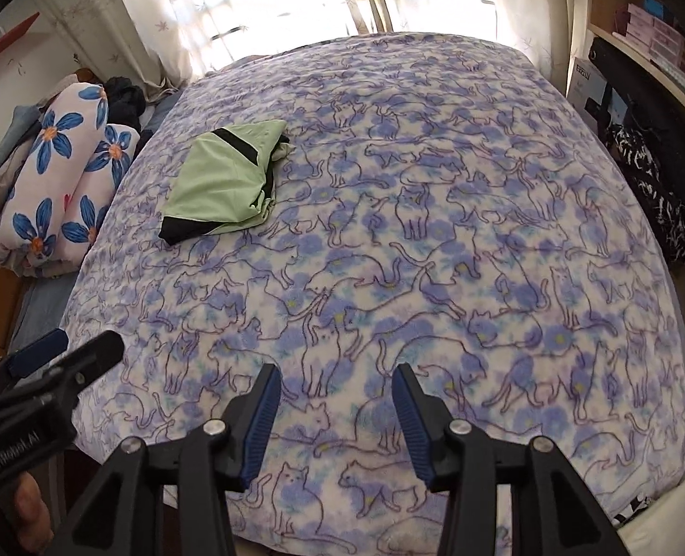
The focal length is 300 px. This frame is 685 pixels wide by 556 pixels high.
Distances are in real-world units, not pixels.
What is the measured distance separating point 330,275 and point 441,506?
35.7 centimetres

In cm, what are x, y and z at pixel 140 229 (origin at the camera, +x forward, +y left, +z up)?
(63.3, 53.0, 13.5)

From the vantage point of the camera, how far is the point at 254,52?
1.083 m

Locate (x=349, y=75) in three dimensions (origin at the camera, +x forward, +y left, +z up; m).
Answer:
(0.732, -0.026, 0.613)

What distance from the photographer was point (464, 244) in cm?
42.9

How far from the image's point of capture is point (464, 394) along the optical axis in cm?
32.6

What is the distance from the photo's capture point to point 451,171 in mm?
498

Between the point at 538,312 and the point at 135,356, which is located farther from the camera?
the point at 135,356

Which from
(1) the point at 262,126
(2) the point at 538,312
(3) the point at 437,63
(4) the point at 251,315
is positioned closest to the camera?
(2) the point at 538,312

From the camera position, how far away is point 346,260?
456mm

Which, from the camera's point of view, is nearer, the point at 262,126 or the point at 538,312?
the point at 538,312

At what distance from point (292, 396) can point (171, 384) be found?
22.5 centimetres

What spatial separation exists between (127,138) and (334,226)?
3.225ft

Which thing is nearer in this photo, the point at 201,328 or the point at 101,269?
the point at 201,328

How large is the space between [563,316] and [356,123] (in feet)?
1.887

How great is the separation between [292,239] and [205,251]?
18.9cm

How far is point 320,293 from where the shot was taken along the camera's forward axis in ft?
1.433

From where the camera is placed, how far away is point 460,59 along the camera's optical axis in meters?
0.687

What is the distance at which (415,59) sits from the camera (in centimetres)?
73.1

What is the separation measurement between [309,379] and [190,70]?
1.585 metres

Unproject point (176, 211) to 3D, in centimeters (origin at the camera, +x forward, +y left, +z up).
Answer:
(57.1, 36.9, 15.4)

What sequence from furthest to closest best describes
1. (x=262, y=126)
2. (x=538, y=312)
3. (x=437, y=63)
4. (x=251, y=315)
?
(x=437, y=63) → (x=262, y=126) → (x=251, y=315) → (x=538, y=312)

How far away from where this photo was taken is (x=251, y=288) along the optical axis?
1.527 ft
